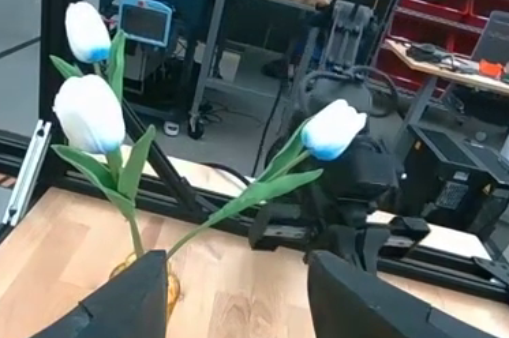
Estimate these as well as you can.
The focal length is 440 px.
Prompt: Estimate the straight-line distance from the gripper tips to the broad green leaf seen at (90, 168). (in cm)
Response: Around 19.3cm, I'd say.

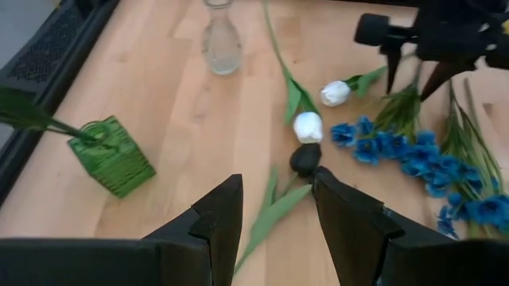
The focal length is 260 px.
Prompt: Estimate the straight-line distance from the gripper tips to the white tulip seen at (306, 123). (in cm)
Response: Around 23.2cm, I'd say.

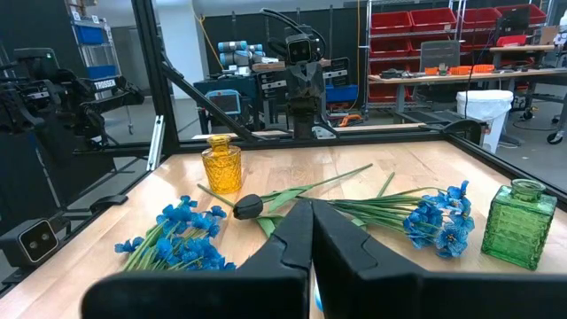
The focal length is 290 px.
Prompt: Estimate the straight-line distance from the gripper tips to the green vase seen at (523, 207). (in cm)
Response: Around 30.9cm, I'd say.

